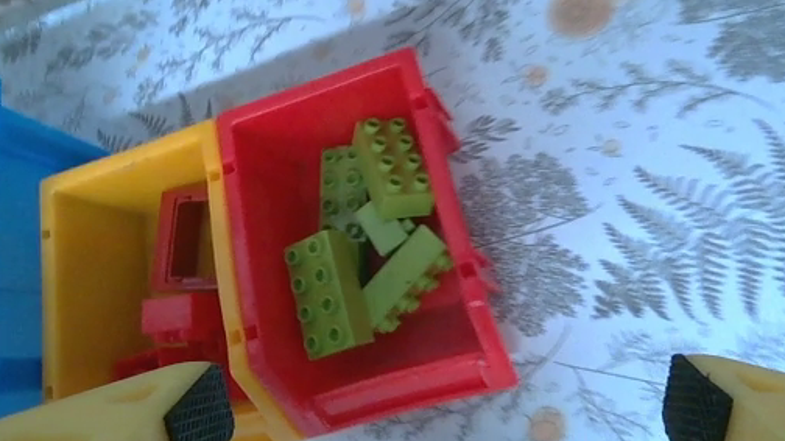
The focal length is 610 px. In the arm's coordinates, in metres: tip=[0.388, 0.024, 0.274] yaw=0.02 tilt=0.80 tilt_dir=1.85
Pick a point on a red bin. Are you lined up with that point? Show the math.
Red bin: pixel (404, 388)
Spot straight below the gripper: (563, 367)
Gap right in the picture ≈ -0.079 m
Gap up in the picture ≈ -0.009 m
Picture right, in the arm's axes = (cos(yaw), sin(yaw)) = (cos(0.02), sin(0.02)) = (1.000, 0.020)
Picture up, in the arm's axes = (-sin(yaw), cos(yaw)) = (-0.020, 1.000)
Move = gap right × picture right + gap up × picture up = -0.079 × (1.000, 0.020) + (-0.009) × (-0.020, 1.000) = (-0.079, -0.011) m
Target = tip + move = (0.388, 0.024) + (-0.079, -0.011) = (0.309, 0.013) m
Distance to move = √((-0.079)² + (-0.011)²) = 0.080 m
Lined up (within 0.02 m)? 0.080 ≥ 0.02, so no
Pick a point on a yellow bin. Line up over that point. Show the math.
Yellow bin: pixel (92, 250)
Spot straight below the gripper: (563, 367)
Gap right in the picture ≈ -0.276 m
Gap up in the picture ≈ 0.072 m
Picture right, in the arm's axes = (cos(yaw), sin(yaw)) = (cos(0.02), sin(0.02)) = (1.000, 0.020)
Picture up, in the arm's axes = (-sin(yaw), cos(yaw)) = (-0.020, 1.000)
Move = gap right × picture right + gap up × picture up = -0.276 × (1.000, 0.020) + 0.072 × (-0.020, 1.000) = (-0.277, 0.066) m
Target = tip + move = (0.388, 0.024) + (-0.277, 0.066) = (0.111, 0.090) m
Distance to move = √((-0.277)² + 0.066²) = 0.285 m
Lined up before the move (within 0.02 m)? 0.285 ≥ 0.02, so no
